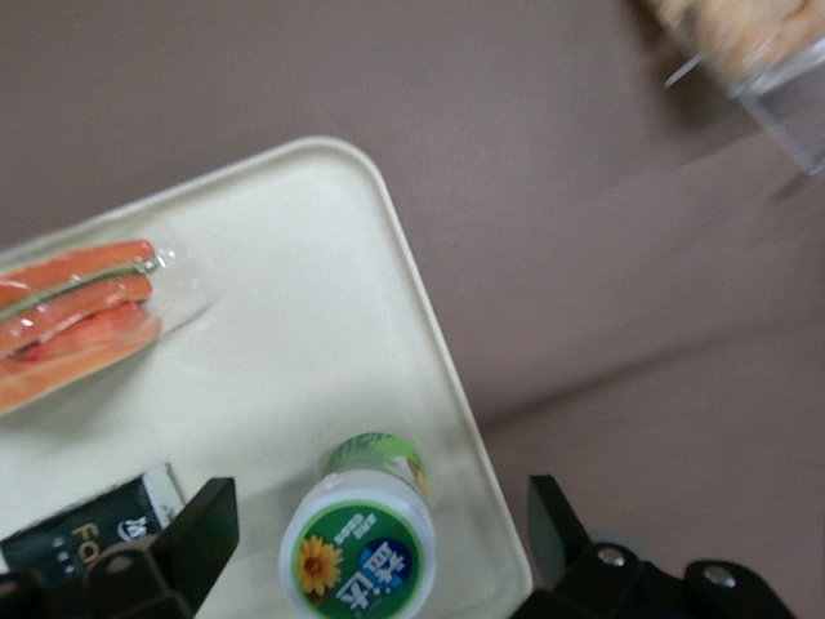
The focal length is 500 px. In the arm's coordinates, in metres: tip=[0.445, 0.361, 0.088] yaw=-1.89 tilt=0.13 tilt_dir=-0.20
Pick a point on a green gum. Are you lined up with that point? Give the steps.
Green gum: at (360, 538)
Going straight down, the gripper lands at: (403, 415)
Offset right in the image ≈ -0.011 m
Offset up in the image ≈ -0.025 m
Image right, in the arm's axes = (cos(yaw), sin(yaw)) = (cos(-1.89), sin(-1.89)) = (-0.314, -0.949)
Image up, in the arm's axes = (-sin(yaw), cos(yaw)) = (0.949, -0.314)
Move = offset right × image right + offset up × image up = -0.011 × (-0.314, -0.949) + (-0.025) × (0.949, -0.314) = (-0.020, 0.018) m
New position = tip + move = (0.445, 0.361) + (-0.020, 0.018) = (0.425, 0.379) m
Length of the move = √((-0.020)² + 0.018²) = 0.027 m
Lined up (within 0.02 m)? 0.027 ≥ 0.02, so no
